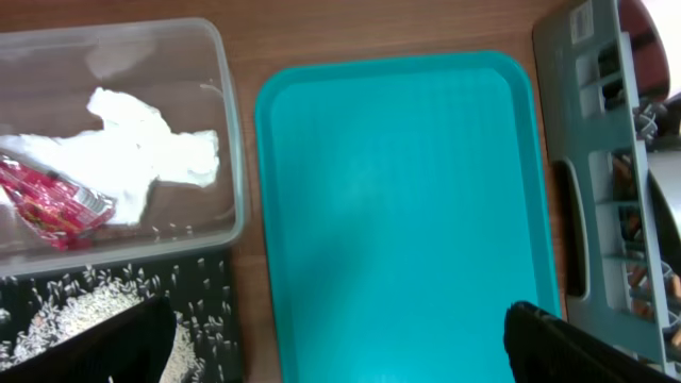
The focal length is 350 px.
The z-distance from the camera to the surface at (598, 293) is 0.346 m.
The z-distance from the camera to the surface at (500, 297) is 0.382 m.
The z-distance from the camera to the surface at (636, 259) is 0.307 m.
The z-distance from the camera to the surface at (187, 183) is 0.366 m.
The z-distance from the camera to the surface at (546, 353) is 0.077 m.
The z-distance from the camera to the surface at (425, 314) is 0.376 m.
